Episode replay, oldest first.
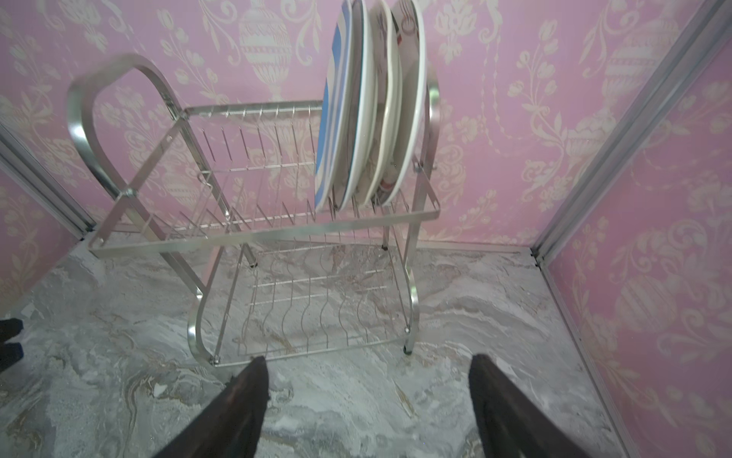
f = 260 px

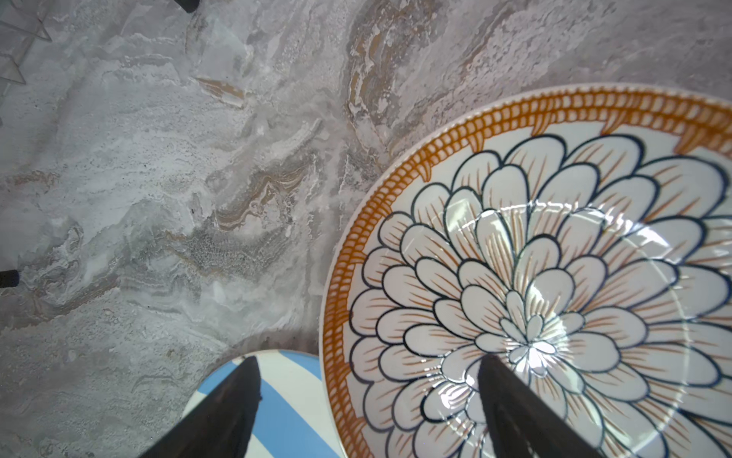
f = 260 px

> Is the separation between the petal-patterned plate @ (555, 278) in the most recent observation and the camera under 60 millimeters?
No
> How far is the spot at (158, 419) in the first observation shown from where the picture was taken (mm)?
397 millimeters
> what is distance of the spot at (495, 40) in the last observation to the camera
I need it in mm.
140 millimeters
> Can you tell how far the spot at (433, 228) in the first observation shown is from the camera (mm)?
639 millimeters
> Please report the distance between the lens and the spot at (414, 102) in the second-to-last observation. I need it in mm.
203 millimeters
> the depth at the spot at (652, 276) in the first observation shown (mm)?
407 millimeters
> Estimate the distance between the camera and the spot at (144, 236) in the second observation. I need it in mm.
210 millimeters
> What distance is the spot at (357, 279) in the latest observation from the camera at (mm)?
134 millimeters
